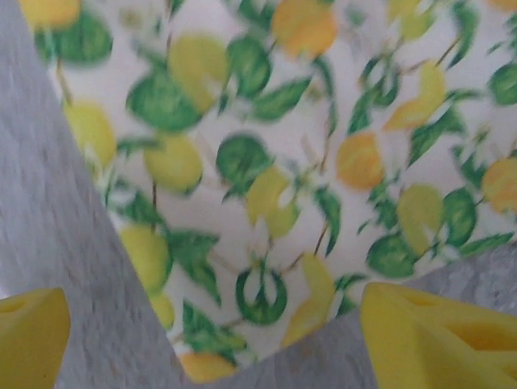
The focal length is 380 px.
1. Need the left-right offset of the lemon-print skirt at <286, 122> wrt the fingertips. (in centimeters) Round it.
right by 3
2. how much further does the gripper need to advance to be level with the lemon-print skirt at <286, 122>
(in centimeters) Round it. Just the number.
6
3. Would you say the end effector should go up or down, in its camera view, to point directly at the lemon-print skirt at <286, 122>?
up
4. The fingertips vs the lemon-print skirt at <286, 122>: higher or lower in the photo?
lower
